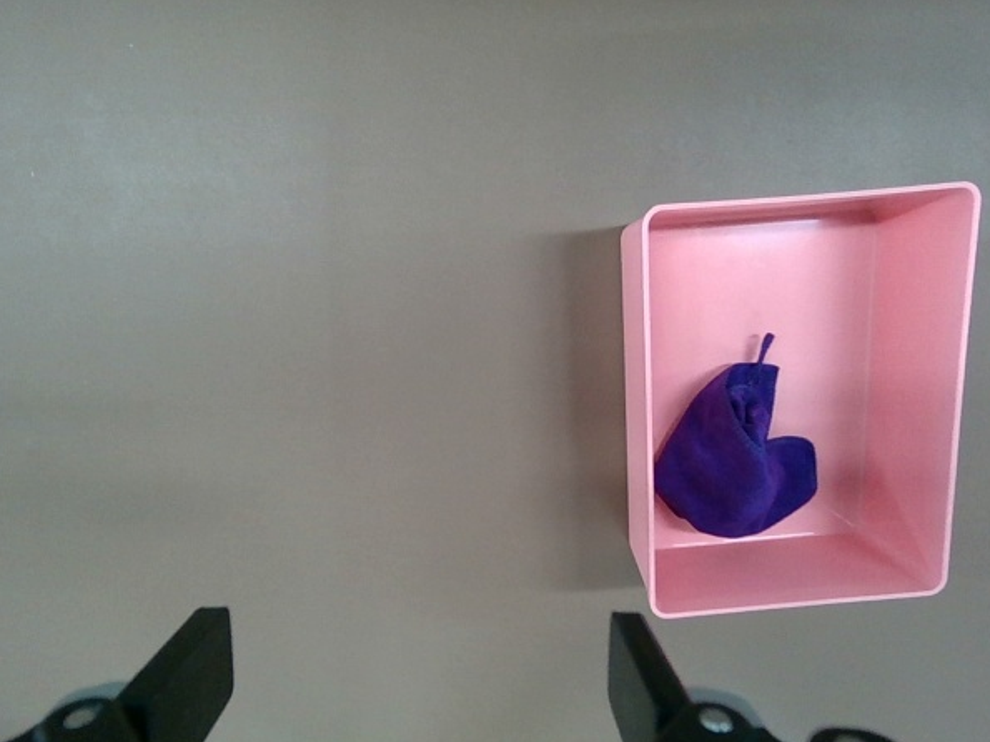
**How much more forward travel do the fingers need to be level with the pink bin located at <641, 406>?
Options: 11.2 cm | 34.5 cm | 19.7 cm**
34.5 cm

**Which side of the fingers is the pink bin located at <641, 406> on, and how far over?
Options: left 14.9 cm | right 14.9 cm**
right 14.9 cm

